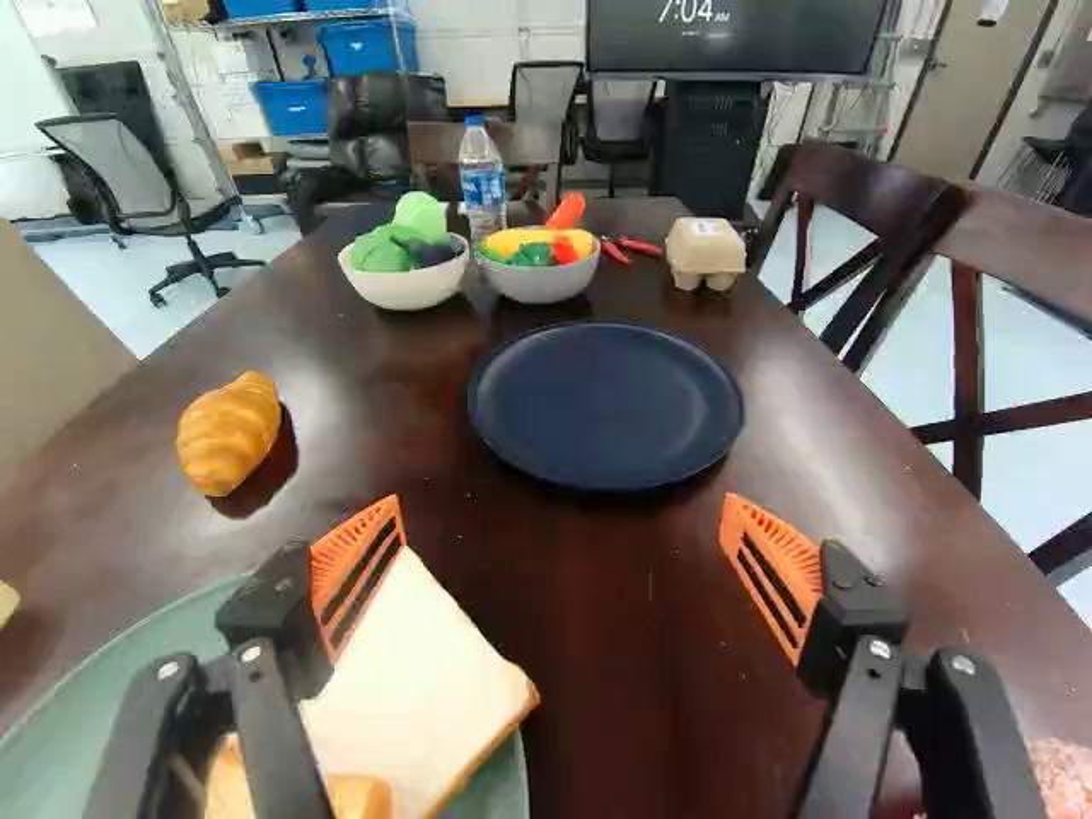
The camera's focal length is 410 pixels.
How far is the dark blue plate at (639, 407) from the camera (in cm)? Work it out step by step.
True size ≈ 24.6 cm
Edge pixels: (467, 401), (742, 411)
Size in the image = √((742 - 467)² + (411 - 401)²) = 275 px
Depth = focal length × true size / size in the image = 410 × 24.6 / 275 = 36.7 cm
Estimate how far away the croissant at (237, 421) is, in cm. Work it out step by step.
True size ≈ 9.6 cm
Edge pixels: (186, 473), (274, 385)
Size in the image = √((274 - 186)² + (473 - 385)²) = 124 px
Depth = focal length × true size / size in the image = 410 × 9.6 / 124 = 31.7 cm
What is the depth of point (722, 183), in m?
2.781
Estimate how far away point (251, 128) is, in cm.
260.3
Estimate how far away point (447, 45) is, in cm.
293.0
